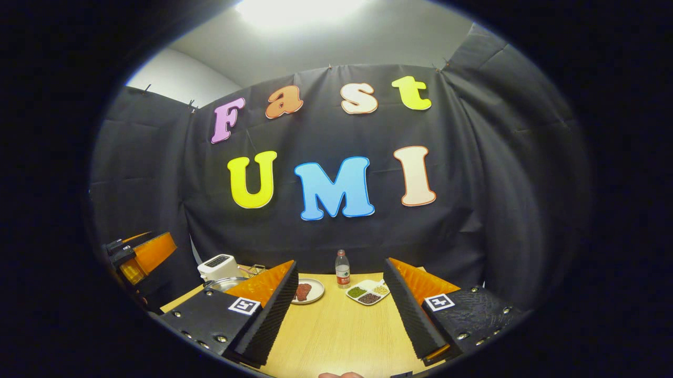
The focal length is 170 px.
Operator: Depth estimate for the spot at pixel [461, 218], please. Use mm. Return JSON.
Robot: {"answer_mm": 639}
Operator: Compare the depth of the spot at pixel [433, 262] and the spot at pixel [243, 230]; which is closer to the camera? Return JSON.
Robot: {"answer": "spot at pixel [433, 262]"}
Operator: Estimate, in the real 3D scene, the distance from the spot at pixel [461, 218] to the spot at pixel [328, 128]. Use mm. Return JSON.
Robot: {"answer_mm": 806}
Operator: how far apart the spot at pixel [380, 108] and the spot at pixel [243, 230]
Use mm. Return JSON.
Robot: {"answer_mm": 1016}
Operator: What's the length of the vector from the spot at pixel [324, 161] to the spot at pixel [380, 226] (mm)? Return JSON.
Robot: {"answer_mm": 428}
